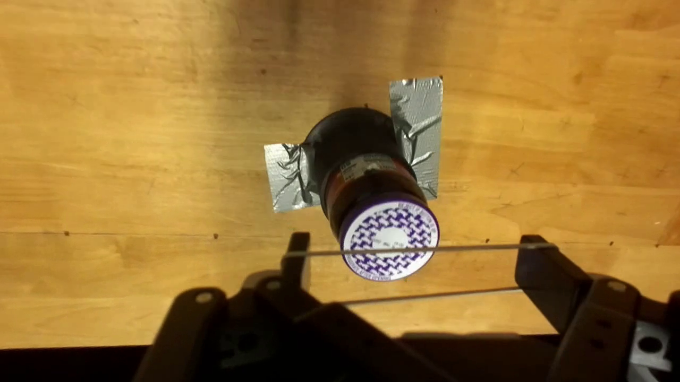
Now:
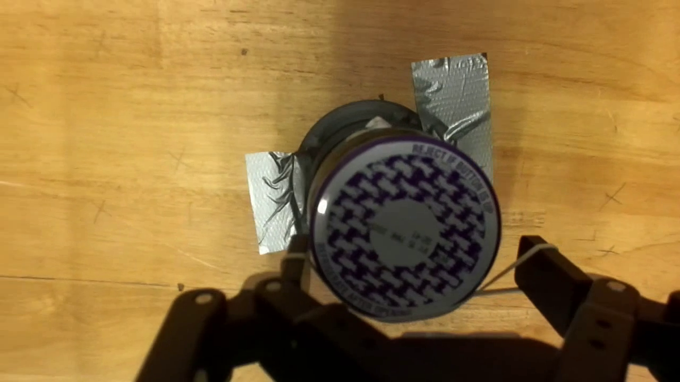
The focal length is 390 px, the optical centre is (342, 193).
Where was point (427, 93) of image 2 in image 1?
[399, 103]
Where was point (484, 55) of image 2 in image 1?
[441, 77]
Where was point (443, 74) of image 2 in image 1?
[411, 90]
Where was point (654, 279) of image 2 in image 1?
[534, 220]
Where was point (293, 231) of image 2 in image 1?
[300, 199]
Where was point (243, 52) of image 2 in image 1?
[262, 71]
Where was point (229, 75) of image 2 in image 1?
[251, 88]
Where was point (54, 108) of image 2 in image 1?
[109, 111]
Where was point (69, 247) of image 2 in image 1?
[129, 212]
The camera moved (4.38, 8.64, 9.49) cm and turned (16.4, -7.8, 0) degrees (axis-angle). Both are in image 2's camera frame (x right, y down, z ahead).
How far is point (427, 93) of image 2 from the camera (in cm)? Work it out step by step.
Same point in image 1: (399, 103)
Lens distortion: small
Corrected for the turn = (399, 103) rotated by (-16.4, 7.8, 0) degrees = (453, 215)
Shift in y = 215 - 93 = 122 px
Pixels from centre = 215 - 193 = 22 px
Depth = (focal length * move down - pixels from centre * move ahead) / shift = (390 * 8.64 - 22 * 9.49) / 122 = (3369.6 - 208.78) / 122 = 3160.82 / 122 = 25.9 cm
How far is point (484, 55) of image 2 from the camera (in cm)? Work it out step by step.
Same point in image 1: (441, 77)
Lens distortion: small
Corrected for the turn = (441, 77) rotated by (-16.4, 7.8, 0) degrees = (495, 190)
Shift in y = 190 - 55 = 135 px
Pixels from centre = 190 - 193 = -3 px
Depth = (focal length * move down - pixels from centre * move ahead) / shift = (390 * 8.64 - (-3) * 9.49) / 135 = (3369.6 - (-28.47)) / 135 = 3398.07 / 135 = 25.2 cm
